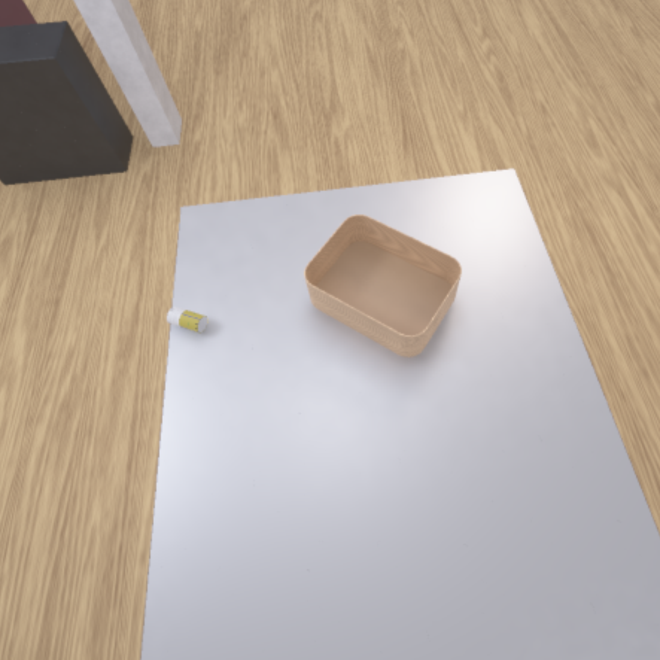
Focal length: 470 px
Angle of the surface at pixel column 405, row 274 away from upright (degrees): 90
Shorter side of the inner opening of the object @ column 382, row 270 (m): 0.142
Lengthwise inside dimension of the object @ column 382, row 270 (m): 0.190
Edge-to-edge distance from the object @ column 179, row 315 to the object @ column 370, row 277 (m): 0.151
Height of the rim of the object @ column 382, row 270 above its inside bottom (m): 0.064
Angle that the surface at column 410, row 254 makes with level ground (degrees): 89
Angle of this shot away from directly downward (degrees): 27
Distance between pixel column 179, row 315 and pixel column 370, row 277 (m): 0.283
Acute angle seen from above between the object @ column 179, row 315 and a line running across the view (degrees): 22
